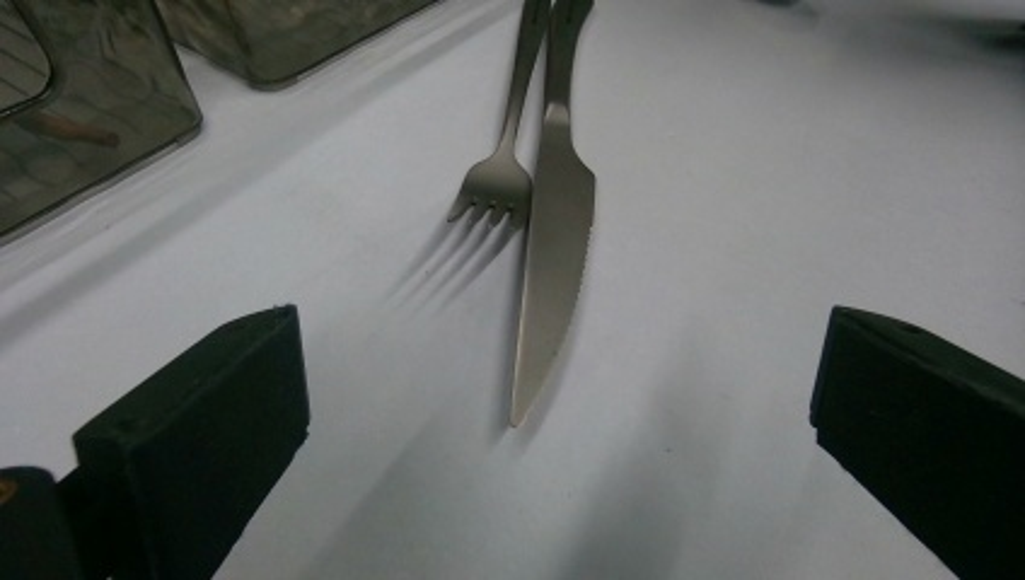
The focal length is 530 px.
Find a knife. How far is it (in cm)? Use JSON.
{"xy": [564, 177], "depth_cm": 17.9}
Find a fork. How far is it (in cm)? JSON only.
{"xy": [496, 187], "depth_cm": 17.6}
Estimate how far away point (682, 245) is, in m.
0.17
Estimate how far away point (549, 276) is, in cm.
15.1
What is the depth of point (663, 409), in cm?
13.7
